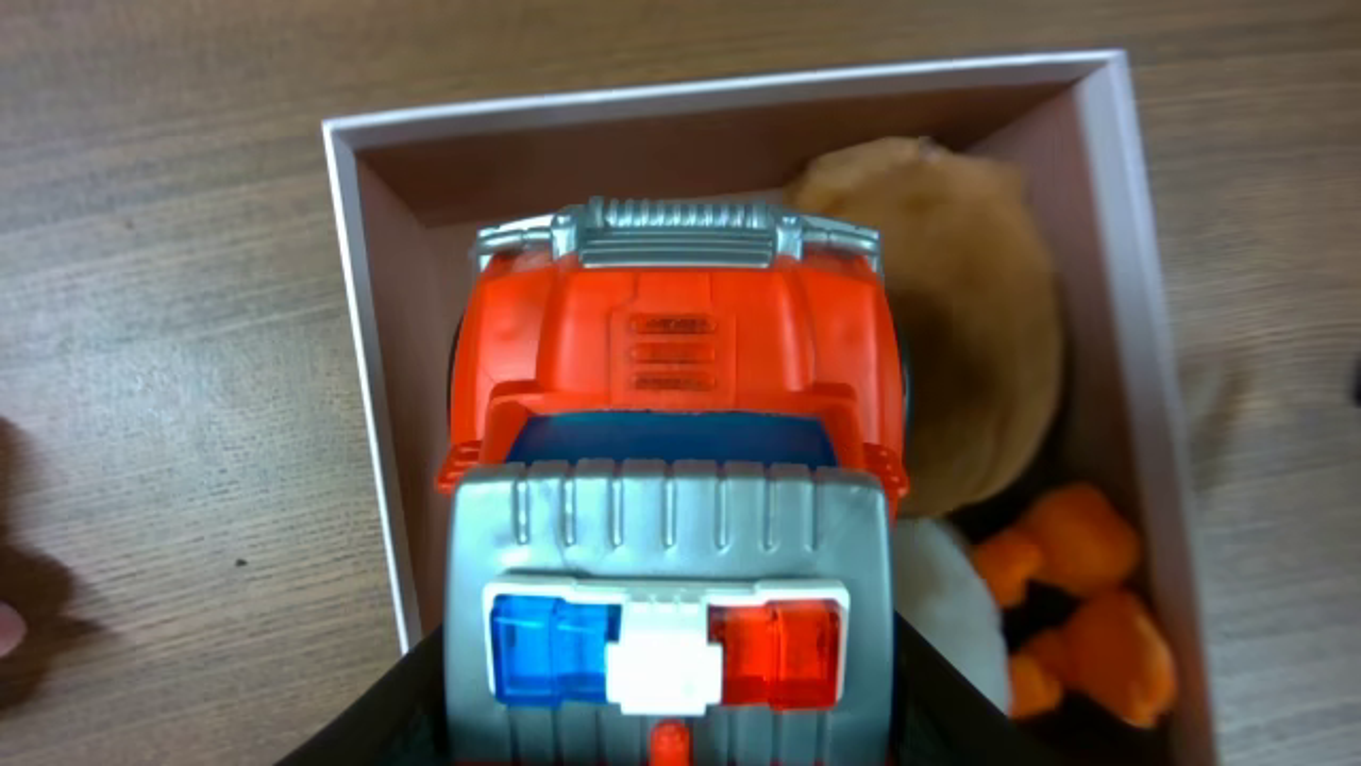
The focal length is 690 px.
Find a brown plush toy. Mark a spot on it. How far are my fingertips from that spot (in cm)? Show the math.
Where the fingertips would meet: at (676, 628), depth ≈ 9.5 cm
Brown plush toy: at (938, 198), depth ≈ 17.4 cm
Ahead = object depth − fingertip depth = 17.4 − 9.5 = 7.9 cm
Right of the fingertips ≈ 6.6 cm
Down from the fingertips ≈ -8.1 cm
Distance = √(ahead² + right² + down²) = √(7.9² + 6.6² + (-8.1)²) = 13.1 cm
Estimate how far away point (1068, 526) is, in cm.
19.3
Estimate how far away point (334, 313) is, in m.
0.23
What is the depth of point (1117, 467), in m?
0.19
